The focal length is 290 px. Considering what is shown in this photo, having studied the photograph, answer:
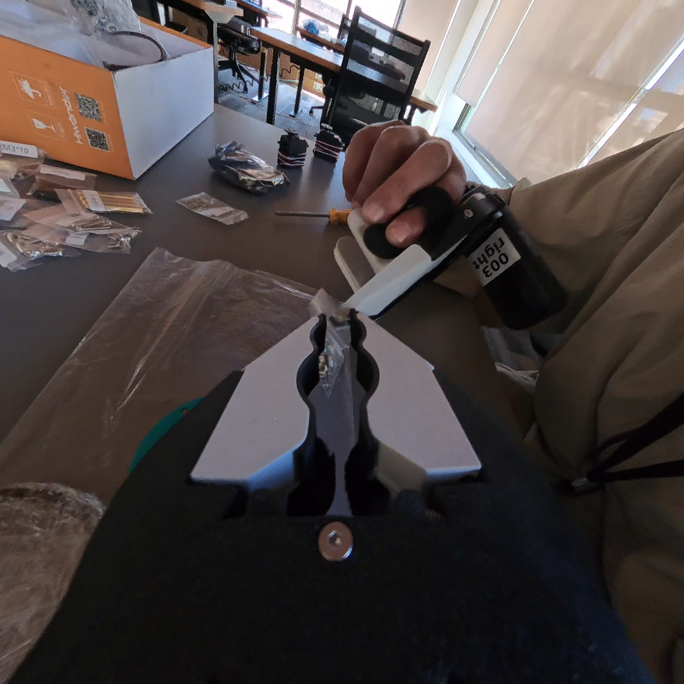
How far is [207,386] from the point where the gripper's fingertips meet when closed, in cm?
9.9

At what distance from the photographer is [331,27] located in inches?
178.96

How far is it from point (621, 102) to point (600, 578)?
3.018m

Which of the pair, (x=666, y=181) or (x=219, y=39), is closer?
(x=666, y=181)

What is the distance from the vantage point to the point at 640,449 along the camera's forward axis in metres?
0.241

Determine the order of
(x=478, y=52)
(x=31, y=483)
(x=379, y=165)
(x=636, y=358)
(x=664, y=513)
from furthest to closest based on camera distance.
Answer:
(x=478, y=52)
(x=636, y=358)
(x=664, y=513)
(x=379, y=165)
(x=31, y=483)

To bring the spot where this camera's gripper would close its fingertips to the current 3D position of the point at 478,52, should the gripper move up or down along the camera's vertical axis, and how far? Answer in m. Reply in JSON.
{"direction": "up", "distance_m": 3.759}

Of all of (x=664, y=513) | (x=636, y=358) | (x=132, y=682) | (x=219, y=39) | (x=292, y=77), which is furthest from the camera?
(x=292, y=77)

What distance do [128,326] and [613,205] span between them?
0.441m

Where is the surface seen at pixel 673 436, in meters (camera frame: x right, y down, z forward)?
(0.253, 0.072, 0.219)

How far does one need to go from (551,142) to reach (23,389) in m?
3.472

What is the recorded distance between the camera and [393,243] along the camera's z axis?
0.171 metres

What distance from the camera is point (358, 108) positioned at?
73.37 inches

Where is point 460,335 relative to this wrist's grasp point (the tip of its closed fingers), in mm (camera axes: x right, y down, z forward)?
(126, 7, 152)

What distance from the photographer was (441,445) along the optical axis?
71 mm

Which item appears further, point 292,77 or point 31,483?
point 292,77

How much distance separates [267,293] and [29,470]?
0.579 feet

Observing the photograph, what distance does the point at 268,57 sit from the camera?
11.223 ft

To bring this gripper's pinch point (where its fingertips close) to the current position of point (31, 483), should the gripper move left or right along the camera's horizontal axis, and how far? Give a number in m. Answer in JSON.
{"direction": "left", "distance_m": 0.130}

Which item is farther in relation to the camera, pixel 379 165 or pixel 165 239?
pixel 165 239

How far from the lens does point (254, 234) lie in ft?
1.002

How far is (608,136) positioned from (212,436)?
3147 mm

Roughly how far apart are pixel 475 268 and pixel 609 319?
146 millimetres

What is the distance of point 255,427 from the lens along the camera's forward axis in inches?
2.96

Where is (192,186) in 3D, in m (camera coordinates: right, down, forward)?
(-0.171, -0.179, 0.330)

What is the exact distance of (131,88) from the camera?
10.50 inches

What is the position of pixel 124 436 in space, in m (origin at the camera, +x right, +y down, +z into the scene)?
(-0.114, 0.049, 0.150)
